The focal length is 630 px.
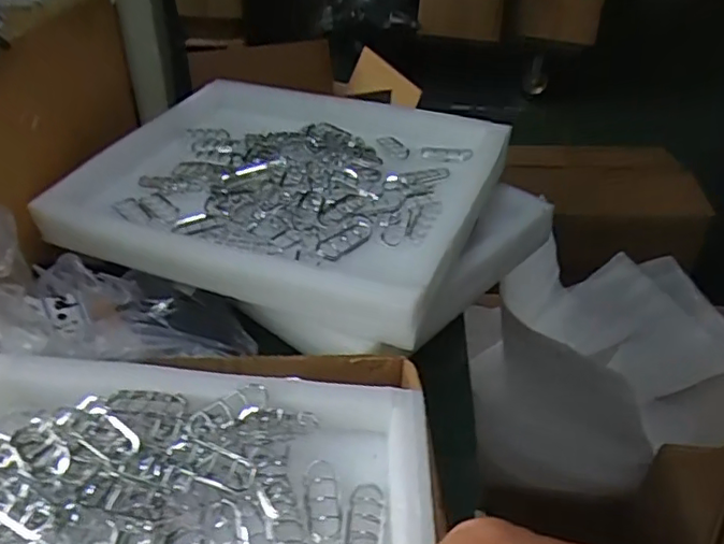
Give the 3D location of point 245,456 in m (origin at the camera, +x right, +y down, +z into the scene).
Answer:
(-0.070, 0.111, 0.377)

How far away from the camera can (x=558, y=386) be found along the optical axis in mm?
804

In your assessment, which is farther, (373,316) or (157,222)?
(157,222)

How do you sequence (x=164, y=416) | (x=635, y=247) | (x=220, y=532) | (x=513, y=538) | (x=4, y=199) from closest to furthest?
(x=513, y=538) → (x=220, y=532) → (x=164, y=416) → (x=4, y=199) → (x=635, y=247)

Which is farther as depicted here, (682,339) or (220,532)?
(682,339)

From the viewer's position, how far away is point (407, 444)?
1.229 ft

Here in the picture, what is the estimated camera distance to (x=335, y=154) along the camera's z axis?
0.61m

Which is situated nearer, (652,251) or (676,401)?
(676,401)

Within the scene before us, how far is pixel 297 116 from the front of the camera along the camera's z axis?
68.5 centimetres

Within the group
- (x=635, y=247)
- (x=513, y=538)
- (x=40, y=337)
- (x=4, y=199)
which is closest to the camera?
(x=513, y=538)

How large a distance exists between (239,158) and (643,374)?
71.0cm

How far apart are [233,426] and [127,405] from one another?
6.7 cm

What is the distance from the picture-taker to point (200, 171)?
59.8cm

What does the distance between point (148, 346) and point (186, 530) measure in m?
0.17

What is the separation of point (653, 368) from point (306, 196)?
2.254 feet

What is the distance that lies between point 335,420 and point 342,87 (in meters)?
1.57

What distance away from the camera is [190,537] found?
33.4cm

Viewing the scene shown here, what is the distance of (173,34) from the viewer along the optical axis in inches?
29.09

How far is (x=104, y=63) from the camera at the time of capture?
2.200ft

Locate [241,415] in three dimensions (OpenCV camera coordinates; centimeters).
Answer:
(-7.4, 8.8, 38.5)

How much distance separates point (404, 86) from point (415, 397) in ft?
3.61

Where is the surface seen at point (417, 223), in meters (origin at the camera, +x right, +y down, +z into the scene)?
(0.046, -0.041, 0.527)

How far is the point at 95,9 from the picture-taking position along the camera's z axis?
63.4 centimetres
